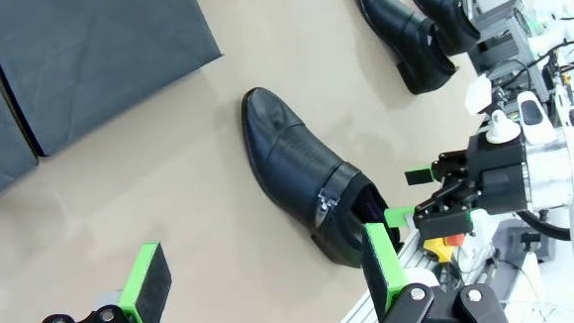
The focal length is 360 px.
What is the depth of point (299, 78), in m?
0.516
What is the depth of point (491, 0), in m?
2.574
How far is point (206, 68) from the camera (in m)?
0.442
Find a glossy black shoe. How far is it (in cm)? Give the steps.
Position in the image: (300, 173)
Edge pixels: (278, 204), (331, 151)
Size in the image = sqrt((331 - 278)**2 + (204 - 151)**2) = 75 px
Physical size ~ 9.1 cm
Distance from the camera = focal length * physical size / size in the image = 360 * 9.1 / 75 = 43.7 cm
